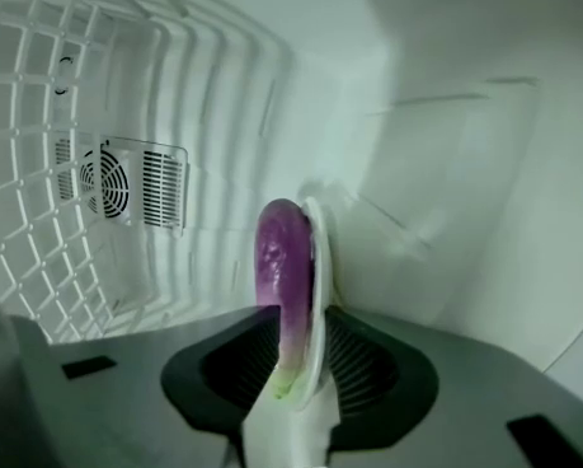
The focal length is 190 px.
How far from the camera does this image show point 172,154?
17.6cm

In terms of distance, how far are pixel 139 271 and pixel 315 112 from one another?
1.012 feet

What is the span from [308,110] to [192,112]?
4.55 inches

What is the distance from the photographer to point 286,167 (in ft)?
0.643

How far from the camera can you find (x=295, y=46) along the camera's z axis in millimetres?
129

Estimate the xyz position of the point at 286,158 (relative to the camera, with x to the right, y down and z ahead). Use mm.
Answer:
(-6, -79, 191)

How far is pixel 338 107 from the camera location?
0.164 m

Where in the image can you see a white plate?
(318,257)

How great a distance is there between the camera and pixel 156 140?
16.6cm

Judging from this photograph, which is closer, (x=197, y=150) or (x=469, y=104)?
(x=469, y=104)

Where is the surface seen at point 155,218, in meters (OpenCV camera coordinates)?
(-0.164, -0.017, 0.207)

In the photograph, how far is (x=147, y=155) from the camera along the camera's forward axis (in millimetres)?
171

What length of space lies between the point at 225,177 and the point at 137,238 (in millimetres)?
146

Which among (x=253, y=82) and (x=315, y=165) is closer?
(x=253, y=82)

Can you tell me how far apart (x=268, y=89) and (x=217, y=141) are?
0.237ft

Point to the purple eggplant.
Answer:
(282,263)

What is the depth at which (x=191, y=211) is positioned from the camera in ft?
0.689

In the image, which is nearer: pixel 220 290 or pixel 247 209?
pixel 247 209

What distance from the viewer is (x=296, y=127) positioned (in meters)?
0.176
